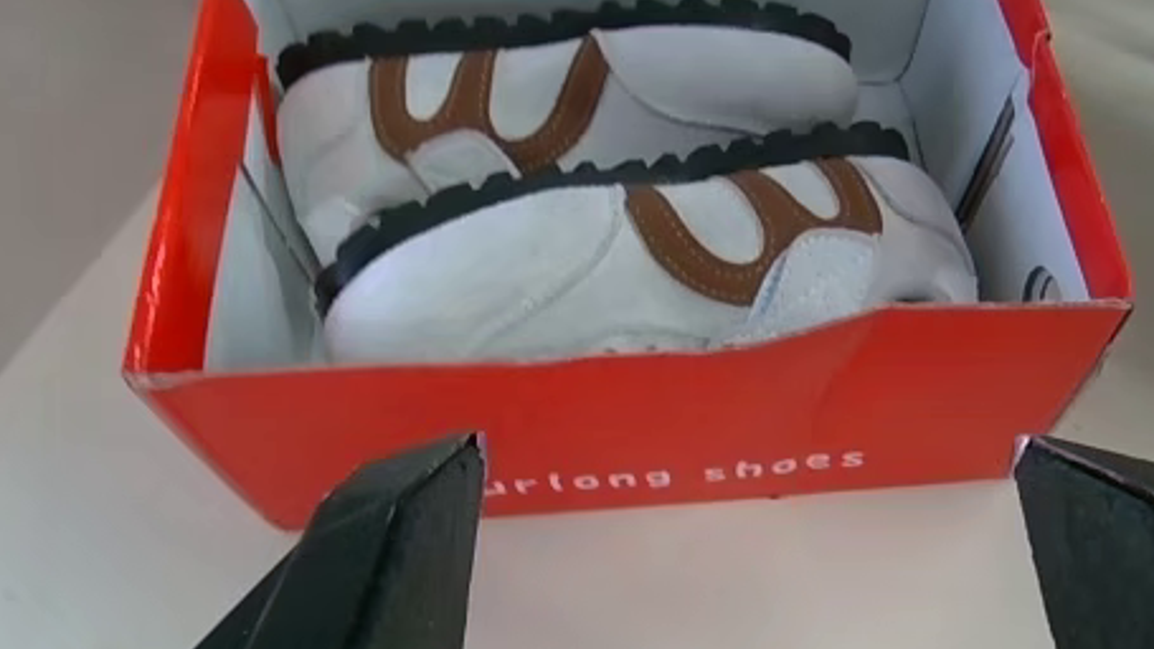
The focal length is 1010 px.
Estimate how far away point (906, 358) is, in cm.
18.8
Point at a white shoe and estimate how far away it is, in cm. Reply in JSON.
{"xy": [779, 234], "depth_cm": 22.7}
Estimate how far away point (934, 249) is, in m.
0.23
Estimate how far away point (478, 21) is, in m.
0.26
